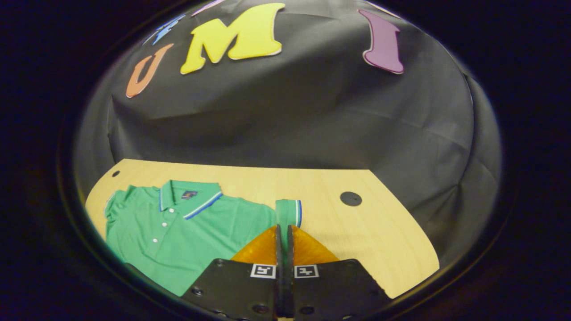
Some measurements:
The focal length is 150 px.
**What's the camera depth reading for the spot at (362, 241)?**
18.9 cm

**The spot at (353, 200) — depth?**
29.1 cm

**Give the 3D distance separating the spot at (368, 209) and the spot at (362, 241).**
9.9 cm

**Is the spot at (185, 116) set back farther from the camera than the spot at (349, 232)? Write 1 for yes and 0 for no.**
1

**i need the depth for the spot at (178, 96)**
30.4 cm

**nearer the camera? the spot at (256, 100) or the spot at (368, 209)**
The spot at (368, 209)

